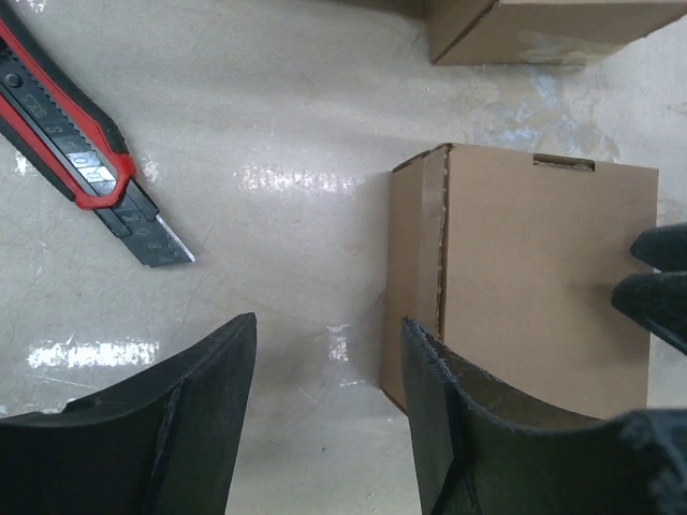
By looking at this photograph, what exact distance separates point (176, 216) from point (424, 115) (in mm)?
130

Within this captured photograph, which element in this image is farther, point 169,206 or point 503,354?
point 169,206

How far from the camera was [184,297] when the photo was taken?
0.604 ft

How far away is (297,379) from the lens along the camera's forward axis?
0.199 meters

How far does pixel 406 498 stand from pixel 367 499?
0.84 inches

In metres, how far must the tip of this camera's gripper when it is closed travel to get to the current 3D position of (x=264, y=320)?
0.056

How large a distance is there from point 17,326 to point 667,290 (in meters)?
0.238

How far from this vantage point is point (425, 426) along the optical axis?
10.5 cm

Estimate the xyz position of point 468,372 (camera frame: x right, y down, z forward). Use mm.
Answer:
(27, 26, 96)

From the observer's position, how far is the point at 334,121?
7.91 inches

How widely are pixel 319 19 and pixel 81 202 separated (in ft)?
0.439

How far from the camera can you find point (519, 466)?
0.051 m

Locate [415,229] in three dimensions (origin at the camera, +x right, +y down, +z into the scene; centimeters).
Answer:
(2.7, -1.3, 17.6)

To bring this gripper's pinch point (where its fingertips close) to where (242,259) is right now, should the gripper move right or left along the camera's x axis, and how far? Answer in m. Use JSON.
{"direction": "left", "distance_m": 0.041}

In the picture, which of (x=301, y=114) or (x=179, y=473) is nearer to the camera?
(x=179, y=473)

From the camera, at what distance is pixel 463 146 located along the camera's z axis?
15.2 centimetres

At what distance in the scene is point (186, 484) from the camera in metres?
0.084

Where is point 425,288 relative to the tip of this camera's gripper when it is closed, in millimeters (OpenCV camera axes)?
(37, -14, 15)

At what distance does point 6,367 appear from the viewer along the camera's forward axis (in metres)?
0.166

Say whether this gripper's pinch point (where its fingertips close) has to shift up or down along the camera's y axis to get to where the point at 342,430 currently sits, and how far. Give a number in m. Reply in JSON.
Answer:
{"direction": "down", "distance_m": 0.059}

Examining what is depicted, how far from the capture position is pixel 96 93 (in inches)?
6.81

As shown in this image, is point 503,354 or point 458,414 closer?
point 458,414

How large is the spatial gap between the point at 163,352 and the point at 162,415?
0.393ft

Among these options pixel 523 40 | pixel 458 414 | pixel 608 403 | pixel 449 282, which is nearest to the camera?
pixel 458 414

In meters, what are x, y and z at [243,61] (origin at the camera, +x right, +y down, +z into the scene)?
(-0.049, -0.091, 0.189)

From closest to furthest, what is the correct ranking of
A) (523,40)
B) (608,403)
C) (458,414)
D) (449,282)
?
(458,414) → (449,282) → (608,403) → (523,40)
